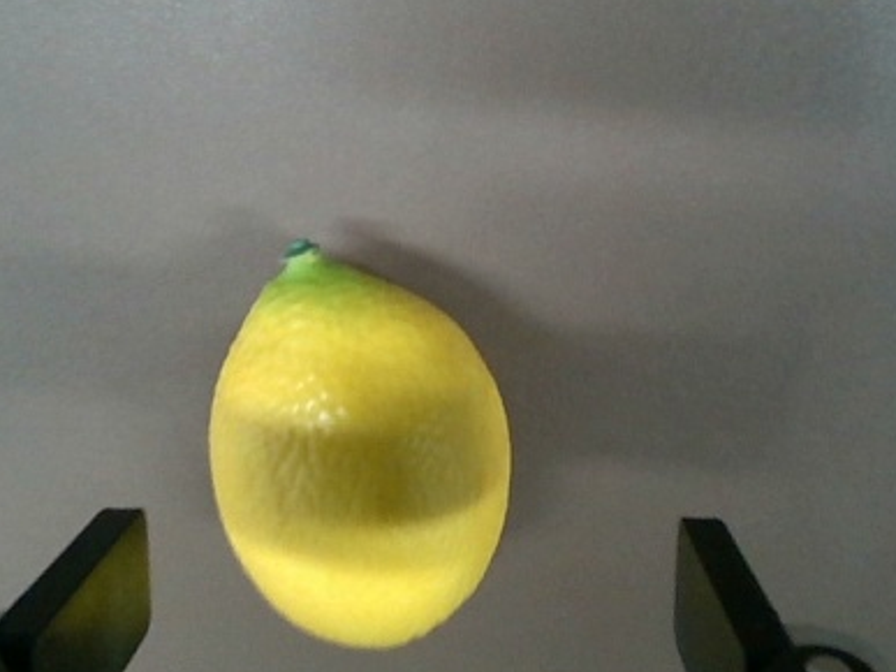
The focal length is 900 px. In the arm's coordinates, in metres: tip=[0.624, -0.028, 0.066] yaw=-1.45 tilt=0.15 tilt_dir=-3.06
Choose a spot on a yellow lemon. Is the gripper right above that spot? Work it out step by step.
Yellow lemon: pixel (357, 408)
Going straight down, the gripper lands at: (417, 528)
Gap right in the image ≈ -0.011 m
Gap up in the image ≈ 0.025 m
Image right, in the arm's axes = (cos(yaw), sin(yaw)) = (cos(-1.45), sin(-1.45)) = (0.121, -0.993)
Image up, in the arm's axes = (-sin(yaw), cos(yaw)) = (0.993, 0.121)
Move = gap right × image right + gap up × image up = -0.011 × (0.121, -0.993) + 0.025 × (0.993, 0.121) = (0.023, 0.014) m
Target = tip + move = (0.624, -0.028) + (0.023, 0.014) = (0.647, -0.014) m
Distance to move = √(0.023² + 0.014²) = 0.027 m
Lined up (within 0.02 m)? 0.027 ≥ 0.02, so no
